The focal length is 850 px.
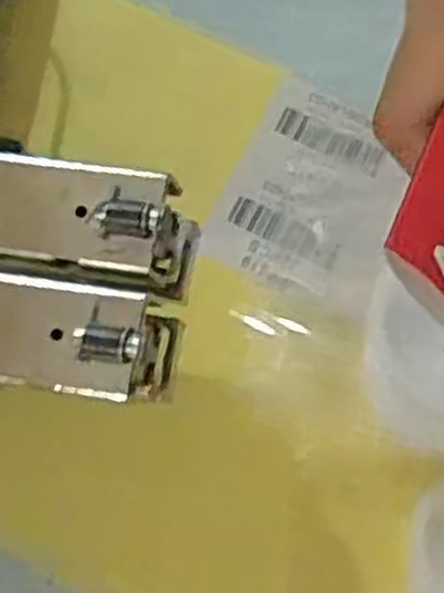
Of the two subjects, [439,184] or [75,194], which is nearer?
[439,184]

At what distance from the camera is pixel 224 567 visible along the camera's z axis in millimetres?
313

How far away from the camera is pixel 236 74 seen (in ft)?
1.090

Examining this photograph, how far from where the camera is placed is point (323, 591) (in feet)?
1.011

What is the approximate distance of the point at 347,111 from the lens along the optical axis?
327 mm

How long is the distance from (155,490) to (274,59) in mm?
169

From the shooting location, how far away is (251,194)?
1.071ft

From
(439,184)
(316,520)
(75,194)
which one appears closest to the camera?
(439,184)

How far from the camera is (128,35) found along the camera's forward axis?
337mm

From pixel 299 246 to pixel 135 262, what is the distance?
0.405ft

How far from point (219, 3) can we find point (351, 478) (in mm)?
191

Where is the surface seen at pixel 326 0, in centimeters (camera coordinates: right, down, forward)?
(4.3, -12.2, 33.6)

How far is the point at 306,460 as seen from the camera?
31.1 cm

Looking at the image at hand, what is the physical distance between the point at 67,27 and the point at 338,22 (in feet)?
0.365

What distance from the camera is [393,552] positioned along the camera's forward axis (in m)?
0.305

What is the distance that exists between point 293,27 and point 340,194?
7.4 cm

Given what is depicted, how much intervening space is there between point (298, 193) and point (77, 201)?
0.430ft

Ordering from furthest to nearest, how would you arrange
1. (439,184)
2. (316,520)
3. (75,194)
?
(316,520), (75,194), (439,184)

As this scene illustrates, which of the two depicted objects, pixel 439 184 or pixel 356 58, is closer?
pixel 439 184

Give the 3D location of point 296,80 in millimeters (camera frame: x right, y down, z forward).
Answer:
(30, -86, 330)

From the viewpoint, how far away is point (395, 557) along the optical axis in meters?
0.305

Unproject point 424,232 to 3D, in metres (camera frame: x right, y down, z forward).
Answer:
(0.040, -0.013, 0.166)
